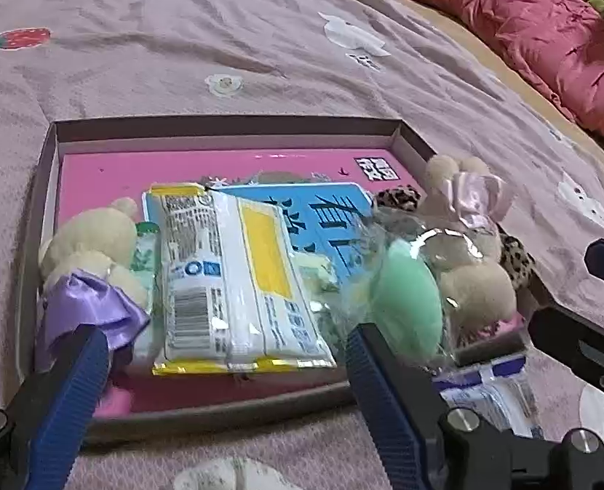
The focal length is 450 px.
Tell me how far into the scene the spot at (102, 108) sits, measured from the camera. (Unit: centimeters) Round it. 34cm.
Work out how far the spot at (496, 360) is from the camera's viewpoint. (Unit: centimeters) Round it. 24cm.
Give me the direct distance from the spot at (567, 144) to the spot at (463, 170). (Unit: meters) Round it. 0.43m.
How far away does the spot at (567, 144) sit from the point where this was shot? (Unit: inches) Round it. 22in.
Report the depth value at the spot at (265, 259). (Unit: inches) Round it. 9in.
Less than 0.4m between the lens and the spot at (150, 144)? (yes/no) Yes.
